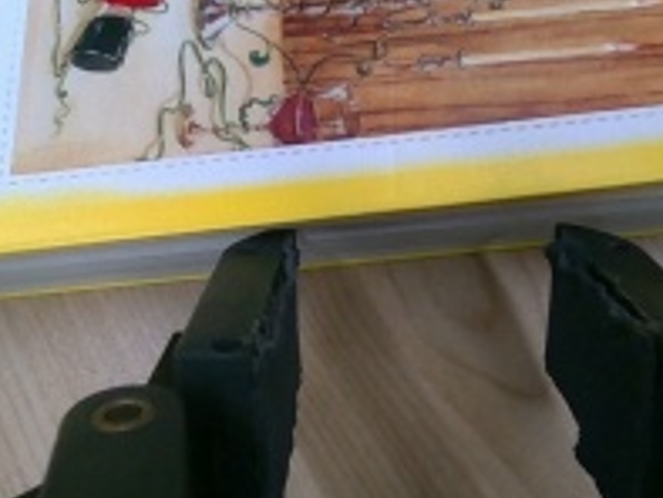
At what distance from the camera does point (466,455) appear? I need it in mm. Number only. 125
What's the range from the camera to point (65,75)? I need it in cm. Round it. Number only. 13
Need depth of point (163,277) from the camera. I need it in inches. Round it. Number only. 5
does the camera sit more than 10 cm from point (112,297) yes
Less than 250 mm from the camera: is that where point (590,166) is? yes
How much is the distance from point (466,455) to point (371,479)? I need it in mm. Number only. 17
